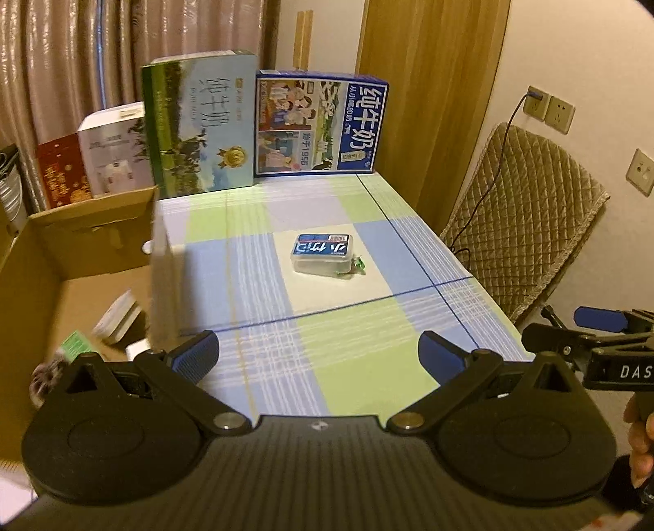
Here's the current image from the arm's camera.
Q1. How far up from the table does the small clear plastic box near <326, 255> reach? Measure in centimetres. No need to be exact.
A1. 5

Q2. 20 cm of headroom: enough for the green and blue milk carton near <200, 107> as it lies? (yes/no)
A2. no

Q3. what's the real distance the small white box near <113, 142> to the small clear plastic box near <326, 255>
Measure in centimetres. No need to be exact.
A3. 43

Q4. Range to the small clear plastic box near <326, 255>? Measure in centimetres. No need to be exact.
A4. 42

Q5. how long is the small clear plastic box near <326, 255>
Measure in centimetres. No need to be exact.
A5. 9

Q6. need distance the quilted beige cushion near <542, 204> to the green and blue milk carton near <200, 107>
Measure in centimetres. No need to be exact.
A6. 85

